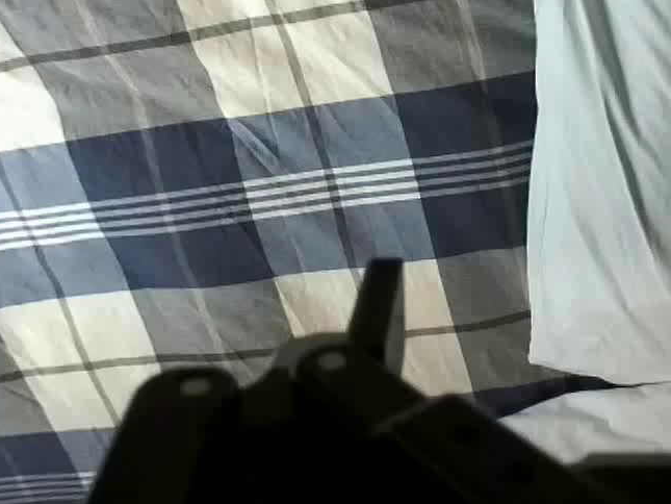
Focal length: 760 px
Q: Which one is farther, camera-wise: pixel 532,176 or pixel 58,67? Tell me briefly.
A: pixel 58,67
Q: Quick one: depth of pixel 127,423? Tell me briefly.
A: 0.108 m or so.
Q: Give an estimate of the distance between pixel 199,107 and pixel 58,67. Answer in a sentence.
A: That's roughly 0.126 m.
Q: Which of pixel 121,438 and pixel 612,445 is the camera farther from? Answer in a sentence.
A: Pixel 612,445, it's more distant.
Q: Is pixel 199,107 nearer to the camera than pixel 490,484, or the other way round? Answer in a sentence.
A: That would be pixel 490,484.
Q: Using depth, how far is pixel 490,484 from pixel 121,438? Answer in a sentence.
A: The distance is about 0.049 m.
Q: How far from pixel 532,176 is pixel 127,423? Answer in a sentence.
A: The distance is about 0.530 m.
